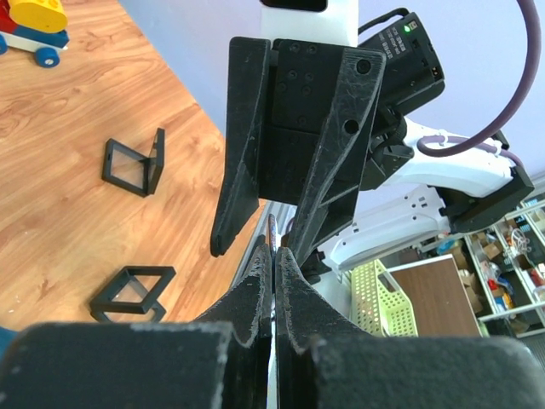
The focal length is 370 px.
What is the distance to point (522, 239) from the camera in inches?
173.47

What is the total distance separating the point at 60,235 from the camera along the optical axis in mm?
413

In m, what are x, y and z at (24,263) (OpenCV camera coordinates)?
(-0.250, 0.060, 0.370)

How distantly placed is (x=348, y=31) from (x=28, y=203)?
0.377 metres

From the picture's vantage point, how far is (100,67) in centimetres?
58.6

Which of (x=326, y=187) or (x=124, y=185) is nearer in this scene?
(x=326, y=187)

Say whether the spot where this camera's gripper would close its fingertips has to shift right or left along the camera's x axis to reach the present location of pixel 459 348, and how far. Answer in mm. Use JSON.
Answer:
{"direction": "right", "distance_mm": 16}

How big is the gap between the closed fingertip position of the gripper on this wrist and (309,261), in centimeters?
43.7

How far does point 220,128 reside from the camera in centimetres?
86.8

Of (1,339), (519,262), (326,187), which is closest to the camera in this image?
(326,187)

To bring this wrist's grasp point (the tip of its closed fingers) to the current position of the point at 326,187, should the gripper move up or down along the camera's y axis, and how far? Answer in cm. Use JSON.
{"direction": "up", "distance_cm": 2.7}

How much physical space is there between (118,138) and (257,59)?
41.2 centimetres

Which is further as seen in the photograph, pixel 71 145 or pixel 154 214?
pixel 154 214

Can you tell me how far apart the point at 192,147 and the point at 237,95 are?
50.8 centimetres

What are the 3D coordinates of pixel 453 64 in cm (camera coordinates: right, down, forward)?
(34.9, -27.0, 70.3)

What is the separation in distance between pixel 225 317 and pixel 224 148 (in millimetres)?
727

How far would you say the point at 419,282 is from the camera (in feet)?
12.158

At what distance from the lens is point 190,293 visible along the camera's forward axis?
1.742 ft

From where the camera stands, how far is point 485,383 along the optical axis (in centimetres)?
3.0

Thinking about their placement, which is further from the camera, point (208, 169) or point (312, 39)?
point (208, 169)

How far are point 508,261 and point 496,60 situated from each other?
173.75 inches

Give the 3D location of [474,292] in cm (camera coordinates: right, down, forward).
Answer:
(235.2, 102.6, 421.5)

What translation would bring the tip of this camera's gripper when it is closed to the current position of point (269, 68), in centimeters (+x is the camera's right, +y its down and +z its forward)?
(-0.2, -9.6, 6.0)

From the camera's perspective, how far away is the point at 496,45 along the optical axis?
2.214ft

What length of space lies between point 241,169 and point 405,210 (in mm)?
407

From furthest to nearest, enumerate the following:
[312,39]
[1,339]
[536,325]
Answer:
[536,325]
[1,339]
[312,39]

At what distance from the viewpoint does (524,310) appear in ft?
12.763
